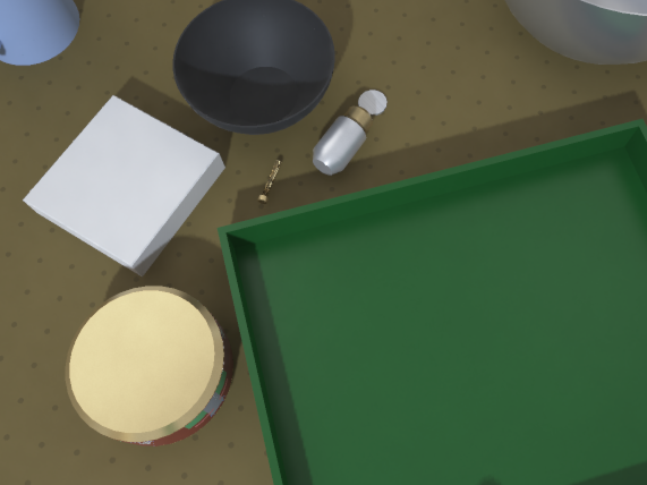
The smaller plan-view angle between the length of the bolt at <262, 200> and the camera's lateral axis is 71°.
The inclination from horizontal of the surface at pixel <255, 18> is 60°.
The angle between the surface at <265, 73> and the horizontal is 0°.
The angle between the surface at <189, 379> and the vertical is 90°.
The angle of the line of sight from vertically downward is 23°.
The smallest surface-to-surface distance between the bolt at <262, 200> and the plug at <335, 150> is 2.2 cm.
